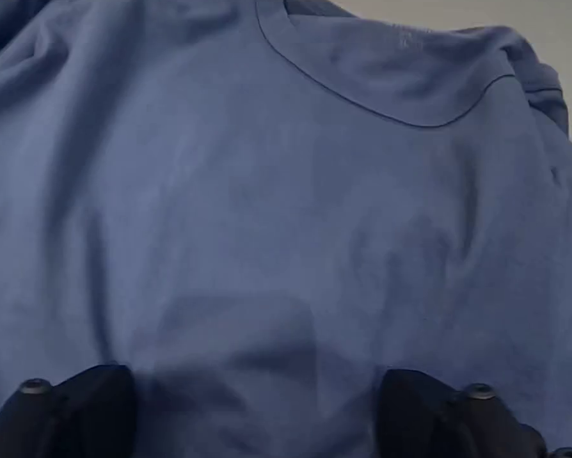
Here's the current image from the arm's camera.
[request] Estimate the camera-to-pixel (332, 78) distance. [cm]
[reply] 19.0 cm
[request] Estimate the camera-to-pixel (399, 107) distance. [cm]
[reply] 18.6 cm
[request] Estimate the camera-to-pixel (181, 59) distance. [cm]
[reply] 18.8 cm
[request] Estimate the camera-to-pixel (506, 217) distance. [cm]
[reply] 15.6 cm
